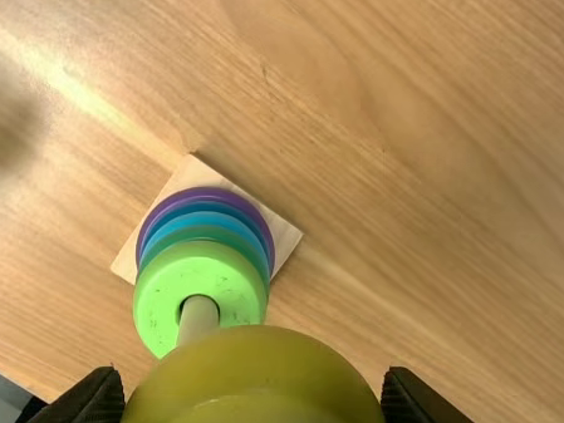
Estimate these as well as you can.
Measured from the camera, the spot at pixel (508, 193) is 32.4 cm away.
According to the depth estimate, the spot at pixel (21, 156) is 28.2 cm from the camera.
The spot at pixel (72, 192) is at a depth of 28.9 cm.
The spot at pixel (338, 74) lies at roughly 29.6 cm from the camera.
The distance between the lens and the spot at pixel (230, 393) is 7.4 cm.
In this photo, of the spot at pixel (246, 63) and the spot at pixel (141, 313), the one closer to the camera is the spot at pixel (141, 313).
